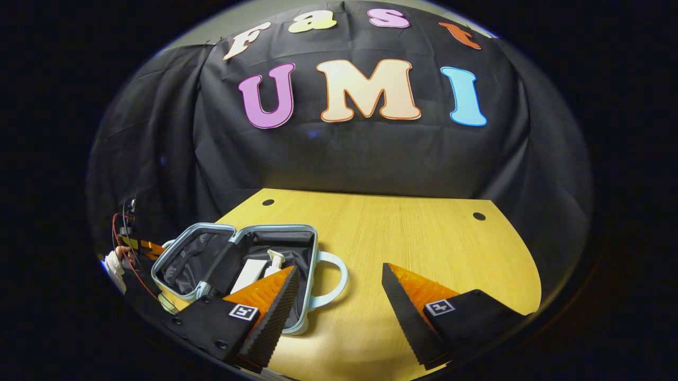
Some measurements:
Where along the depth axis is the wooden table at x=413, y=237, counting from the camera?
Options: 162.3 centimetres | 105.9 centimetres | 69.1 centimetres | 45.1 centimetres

45.1 centimetres

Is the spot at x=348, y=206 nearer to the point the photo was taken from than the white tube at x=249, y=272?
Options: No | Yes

No

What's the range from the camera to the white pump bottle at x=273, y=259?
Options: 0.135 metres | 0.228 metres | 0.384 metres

0.384 metres

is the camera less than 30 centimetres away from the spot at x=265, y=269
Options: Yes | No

No

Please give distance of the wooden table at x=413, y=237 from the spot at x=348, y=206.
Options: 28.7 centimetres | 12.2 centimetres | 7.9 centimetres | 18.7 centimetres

28.7 centimetres

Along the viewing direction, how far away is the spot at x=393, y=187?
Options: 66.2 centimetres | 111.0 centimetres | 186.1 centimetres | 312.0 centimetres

66.2 centimetres

